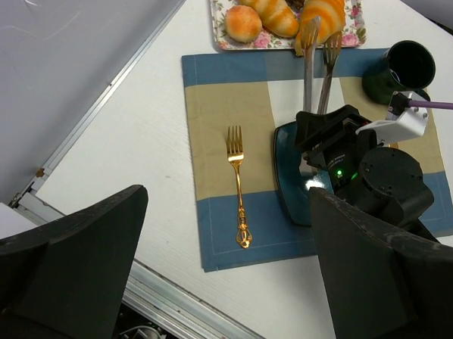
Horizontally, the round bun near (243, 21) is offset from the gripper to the right.
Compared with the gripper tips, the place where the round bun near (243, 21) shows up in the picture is higher.
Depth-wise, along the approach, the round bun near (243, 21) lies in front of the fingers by 42.9 centimeters.
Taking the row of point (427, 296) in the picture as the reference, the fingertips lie above it.
